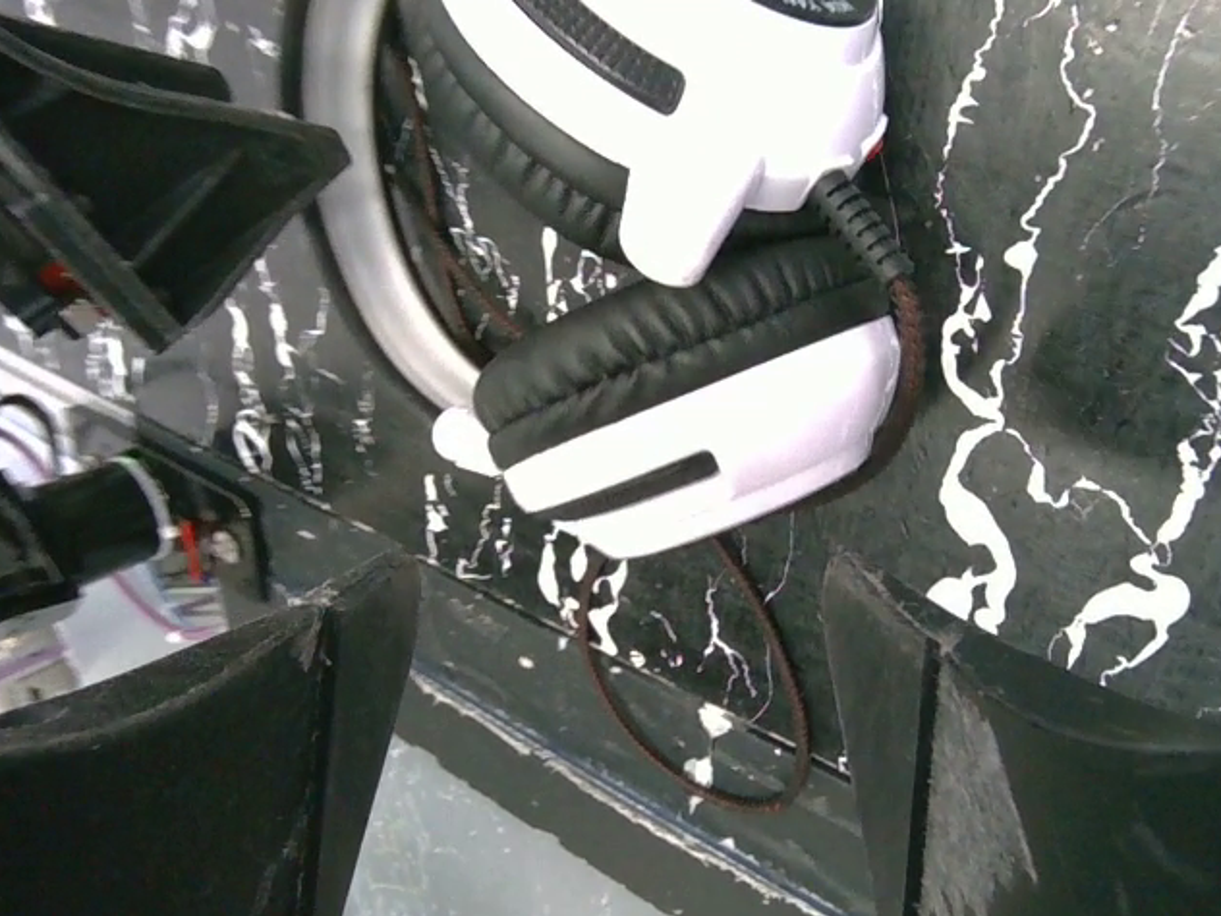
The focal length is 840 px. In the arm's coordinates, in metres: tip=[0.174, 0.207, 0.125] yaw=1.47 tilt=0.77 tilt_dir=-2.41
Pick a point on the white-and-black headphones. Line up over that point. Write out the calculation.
White-and-black headphones: pixel (673, 120)
Spot straight below the gripper: (698, 517)
Error right in the picture: about -0.006 m
Error up in the picture: about 0.075 m
Picture right, in the arm's axes = (cos(yaw), sin(yaw)) = (cos(1.47), sin(1.47)) = (0.101, 0.995)
Picture up, in the arm's axes = (-sin(yaw), cos(yaw)) = (-0.995, 0.101)
Move = error right * picture right + error up * picture up = -0.006 * (0.101, 0.995) + 0.075 * (-0.995, 0.101) = (-0.075, 0.002) m
Target = tip + move = (0.174, 0.207) + (-0.075, 0.002) = (0.099, 0.209) m
Distance to move = sqrt((-0.075)^2 + 0.002^2) = 0.075 m
Lined up before moving (within 0.02 m)? 0.075 >= 0.02, so no
